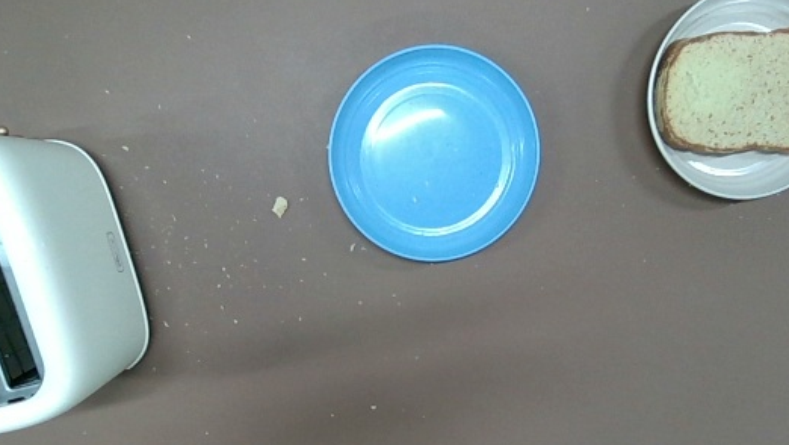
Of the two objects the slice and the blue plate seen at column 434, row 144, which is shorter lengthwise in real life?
slice
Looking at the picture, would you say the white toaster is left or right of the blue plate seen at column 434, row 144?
left
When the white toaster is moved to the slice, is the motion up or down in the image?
up
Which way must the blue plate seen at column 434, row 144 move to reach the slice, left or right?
right
